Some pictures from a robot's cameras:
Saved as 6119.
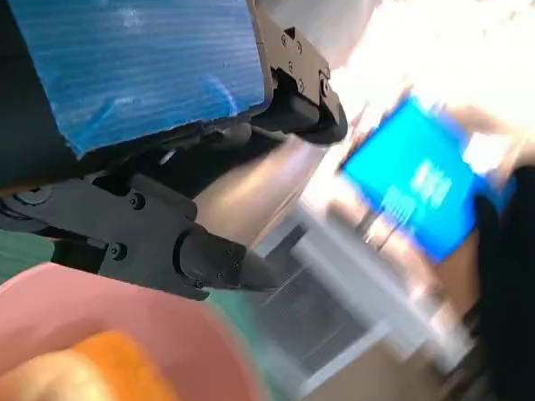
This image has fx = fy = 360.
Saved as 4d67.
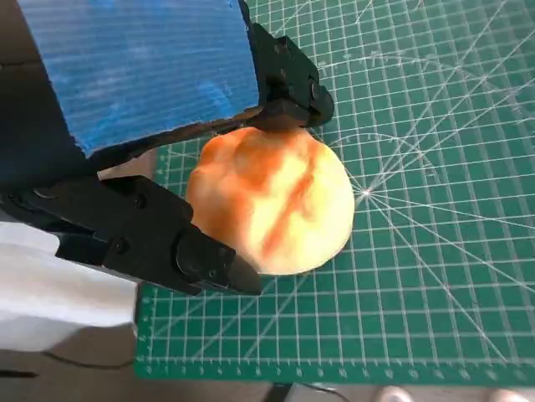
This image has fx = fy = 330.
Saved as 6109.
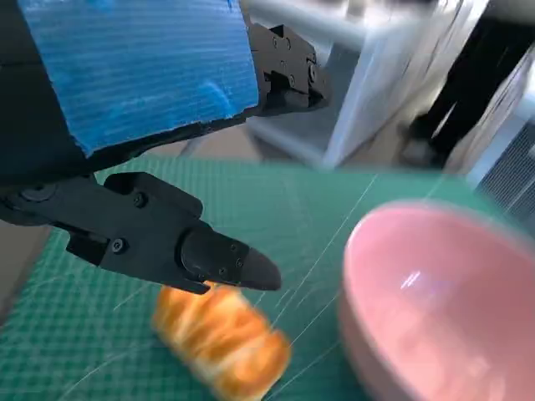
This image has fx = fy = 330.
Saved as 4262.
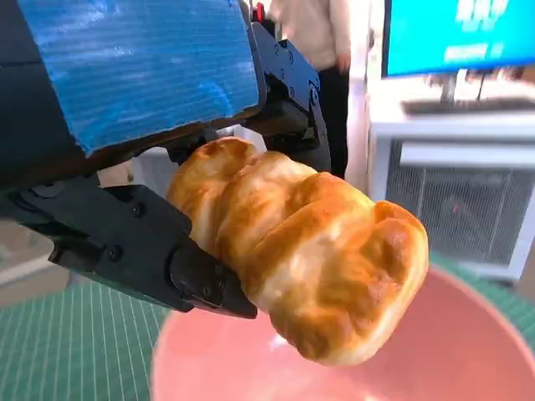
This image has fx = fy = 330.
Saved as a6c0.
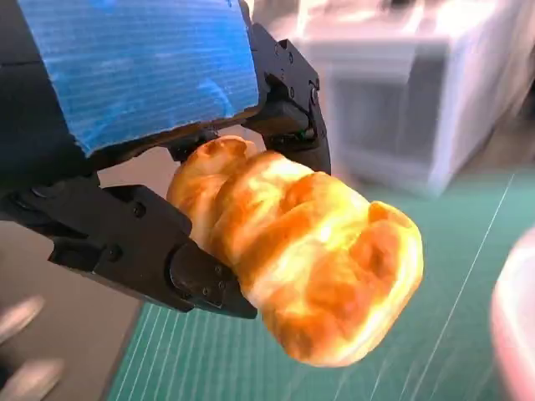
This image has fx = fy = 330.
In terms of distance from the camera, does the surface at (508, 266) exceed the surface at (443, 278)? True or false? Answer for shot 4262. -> true
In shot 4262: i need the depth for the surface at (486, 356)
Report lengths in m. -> 0.190
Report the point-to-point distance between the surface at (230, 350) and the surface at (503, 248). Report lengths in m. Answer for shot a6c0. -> 0.263
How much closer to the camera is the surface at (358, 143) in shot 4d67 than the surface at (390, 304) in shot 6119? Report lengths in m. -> 0.866
